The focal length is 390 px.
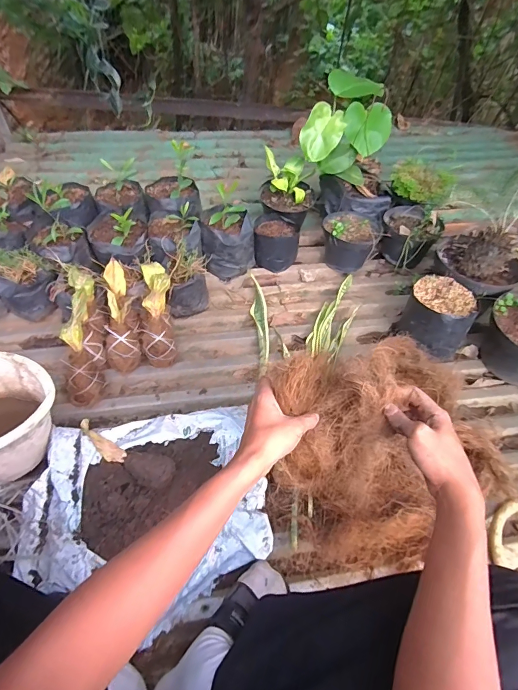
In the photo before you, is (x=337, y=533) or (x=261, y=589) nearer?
(x=261, y=589)

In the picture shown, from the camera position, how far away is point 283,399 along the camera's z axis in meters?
0.491

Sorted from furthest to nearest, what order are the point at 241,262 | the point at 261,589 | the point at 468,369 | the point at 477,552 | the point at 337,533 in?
the point at 241,262, the point at 468,369, the point at 337,533, the point at 261,589, the point at 477,552

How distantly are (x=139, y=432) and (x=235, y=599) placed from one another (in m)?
0.346

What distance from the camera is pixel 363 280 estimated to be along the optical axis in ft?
3.832

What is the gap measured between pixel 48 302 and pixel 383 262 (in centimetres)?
95.7

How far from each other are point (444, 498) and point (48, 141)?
1.801 metres

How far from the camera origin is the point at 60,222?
101.6 centimetres

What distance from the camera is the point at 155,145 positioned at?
154.4 centimetres

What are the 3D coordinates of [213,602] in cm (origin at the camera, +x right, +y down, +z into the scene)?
(-7.5, 42.5, 64.3)

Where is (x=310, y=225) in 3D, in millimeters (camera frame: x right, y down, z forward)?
(172, -403, 1311)

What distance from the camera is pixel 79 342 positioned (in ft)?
2.711

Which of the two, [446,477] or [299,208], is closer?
[446,477]

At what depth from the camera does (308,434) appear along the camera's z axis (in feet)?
1.661

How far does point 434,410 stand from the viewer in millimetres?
451

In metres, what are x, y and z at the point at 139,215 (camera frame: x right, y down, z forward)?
(-0.332, -0.360, 1.084)

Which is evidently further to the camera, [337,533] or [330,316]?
[330,316]

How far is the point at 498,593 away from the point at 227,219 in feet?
3.252

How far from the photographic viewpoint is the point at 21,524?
0.667 metres

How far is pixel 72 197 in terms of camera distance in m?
1.089

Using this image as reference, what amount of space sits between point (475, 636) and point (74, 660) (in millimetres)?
324

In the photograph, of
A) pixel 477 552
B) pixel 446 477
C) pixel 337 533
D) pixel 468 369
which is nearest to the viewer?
pixel 477 552

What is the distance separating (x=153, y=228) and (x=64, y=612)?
3.000 feet
